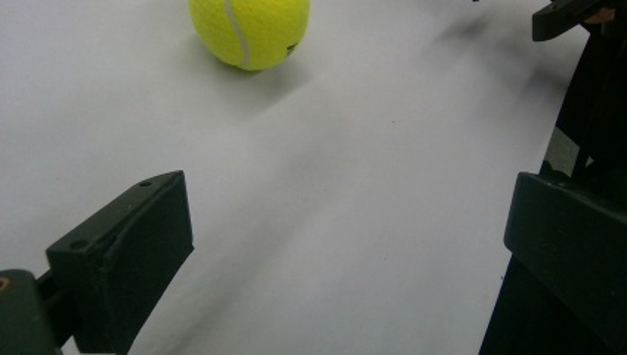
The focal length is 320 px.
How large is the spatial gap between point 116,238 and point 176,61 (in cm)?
15.4

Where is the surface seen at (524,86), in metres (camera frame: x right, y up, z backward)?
(0.199, 0.086, -0.301)

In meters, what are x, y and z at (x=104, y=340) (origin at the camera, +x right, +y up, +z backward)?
(-0.040, -0.031, -0.061)

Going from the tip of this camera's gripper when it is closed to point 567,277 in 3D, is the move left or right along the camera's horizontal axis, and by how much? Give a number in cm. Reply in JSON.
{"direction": "right", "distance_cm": 5.0}

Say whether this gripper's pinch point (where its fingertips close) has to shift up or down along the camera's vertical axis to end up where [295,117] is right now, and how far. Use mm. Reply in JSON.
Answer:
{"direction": "up", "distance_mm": 39}

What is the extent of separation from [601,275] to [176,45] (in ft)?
0.707

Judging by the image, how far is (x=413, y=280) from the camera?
17.7 cm

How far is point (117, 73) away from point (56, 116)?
37 millimetres

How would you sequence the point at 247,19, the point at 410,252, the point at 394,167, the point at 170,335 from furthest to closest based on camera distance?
the point at 394,167 → the point at 410,252 → the point at 247,19 → the point at 170,335

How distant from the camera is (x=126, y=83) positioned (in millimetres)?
171

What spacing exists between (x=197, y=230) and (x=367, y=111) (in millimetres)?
135

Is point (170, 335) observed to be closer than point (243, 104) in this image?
Yes

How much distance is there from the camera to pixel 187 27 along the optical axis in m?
0.201

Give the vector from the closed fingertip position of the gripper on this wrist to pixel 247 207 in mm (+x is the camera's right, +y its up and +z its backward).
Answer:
(-43, -13, -52)

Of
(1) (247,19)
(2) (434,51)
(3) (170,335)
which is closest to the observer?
(3) (170,335)

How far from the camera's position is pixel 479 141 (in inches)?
9.71

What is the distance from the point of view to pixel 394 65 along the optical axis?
25.2 cm

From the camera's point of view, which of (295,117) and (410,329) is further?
(295,117)

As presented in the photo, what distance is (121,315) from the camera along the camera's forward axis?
0.208 feet

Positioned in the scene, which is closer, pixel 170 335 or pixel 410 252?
pixel 170 335

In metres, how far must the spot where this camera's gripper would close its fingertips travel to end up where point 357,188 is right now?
0.081

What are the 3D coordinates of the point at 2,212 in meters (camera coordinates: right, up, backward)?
(-0.126, -0.014, -0.129)

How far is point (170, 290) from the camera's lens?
0.137m

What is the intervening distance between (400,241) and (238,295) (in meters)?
0.094

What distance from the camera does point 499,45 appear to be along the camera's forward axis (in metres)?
0.318

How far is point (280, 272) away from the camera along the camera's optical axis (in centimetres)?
15.5

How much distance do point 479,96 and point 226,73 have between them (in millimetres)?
209
